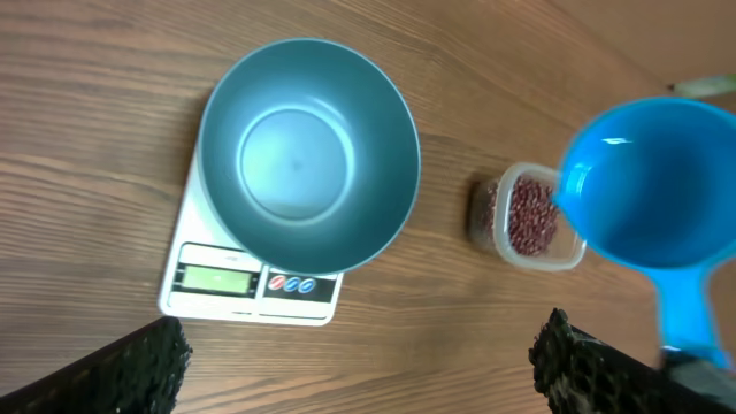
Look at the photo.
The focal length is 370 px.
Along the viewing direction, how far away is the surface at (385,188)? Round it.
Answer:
33 cm
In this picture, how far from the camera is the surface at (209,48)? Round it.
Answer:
32 cm
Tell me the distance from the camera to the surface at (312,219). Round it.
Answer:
33 cm
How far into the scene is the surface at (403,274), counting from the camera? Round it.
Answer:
43 cm
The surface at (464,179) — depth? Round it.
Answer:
47 cm
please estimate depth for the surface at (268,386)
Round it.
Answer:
35 cm
